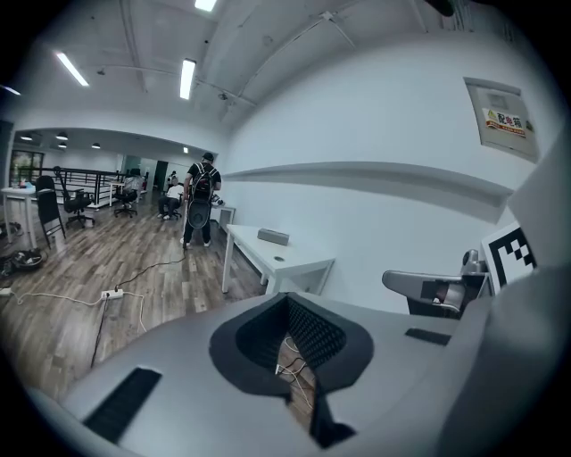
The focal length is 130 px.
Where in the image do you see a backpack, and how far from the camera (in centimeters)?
(198, 210), 203.5 centimeters

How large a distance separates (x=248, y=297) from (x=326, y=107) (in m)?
2.241

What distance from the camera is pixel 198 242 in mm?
2472

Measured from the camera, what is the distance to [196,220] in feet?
6.730

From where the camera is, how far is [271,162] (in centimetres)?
165.9

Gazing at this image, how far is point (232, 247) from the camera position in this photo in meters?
1.315

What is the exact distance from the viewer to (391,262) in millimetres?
726

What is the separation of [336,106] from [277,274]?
1525 millimetres

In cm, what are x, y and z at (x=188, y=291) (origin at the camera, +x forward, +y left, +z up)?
(122.0, 106.2, -70.6)

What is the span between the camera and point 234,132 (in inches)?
134.07

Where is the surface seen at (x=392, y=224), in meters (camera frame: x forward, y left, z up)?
(0.747, -0.698, 0.019)

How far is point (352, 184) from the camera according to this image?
98.3 cm

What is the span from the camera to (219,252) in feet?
7.693

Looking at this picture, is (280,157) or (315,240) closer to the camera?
(315,240)

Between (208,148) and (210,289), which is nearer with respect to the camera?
(210,289)

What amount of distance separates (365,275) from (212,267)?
193.2cm

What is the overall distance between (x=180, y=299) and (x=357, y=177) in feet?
6.529

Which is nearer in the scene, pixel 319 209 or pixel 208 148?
pixel 319 209
